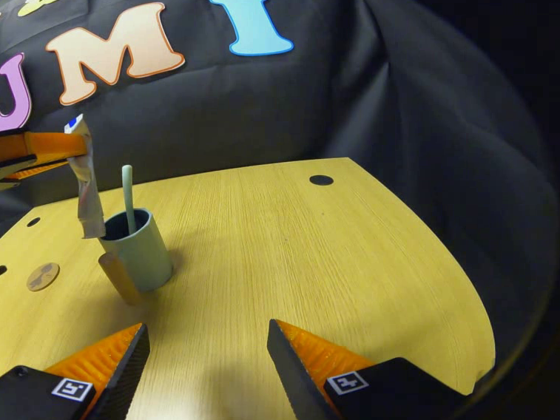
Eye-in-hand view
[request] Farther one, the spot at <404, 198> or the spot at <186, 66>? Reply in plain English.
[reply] It would be the spot at <404, 198>.
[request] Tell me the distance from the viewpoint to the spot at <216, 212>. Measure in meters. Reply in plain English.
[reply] The spot at <216, 212> sits about 0.445 meters away.
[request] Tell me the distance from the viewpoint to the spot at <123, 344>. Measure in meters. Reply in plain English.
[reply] Its depth is about 0.089 meters.
